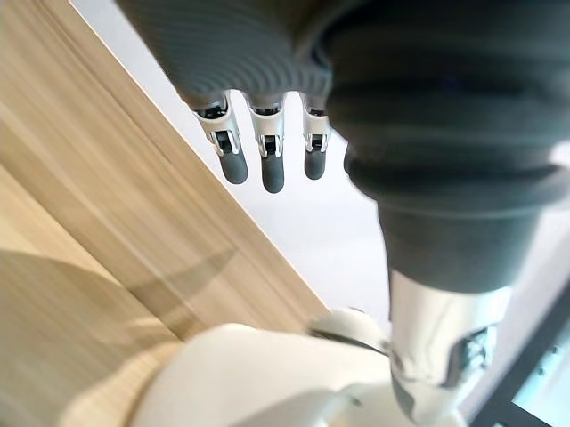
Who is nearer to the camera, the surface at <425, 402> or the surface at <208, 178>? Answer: surface at <425, 402>
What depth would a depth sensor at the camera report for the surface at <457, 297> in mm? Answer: 53
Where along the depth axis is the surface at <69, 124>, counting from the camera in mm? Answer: 105
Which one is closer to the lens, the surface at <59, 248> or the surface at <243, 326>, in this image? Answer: surface at <59, 248>
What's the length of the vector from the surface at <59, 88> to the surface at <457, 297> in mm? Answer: 149
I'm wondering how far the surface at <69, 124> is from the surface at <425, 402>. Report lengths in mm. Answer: 151
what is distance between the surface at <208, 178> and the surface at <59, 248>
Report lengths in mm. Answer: 61
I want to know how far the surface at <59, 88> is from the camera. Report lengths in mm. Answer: 104
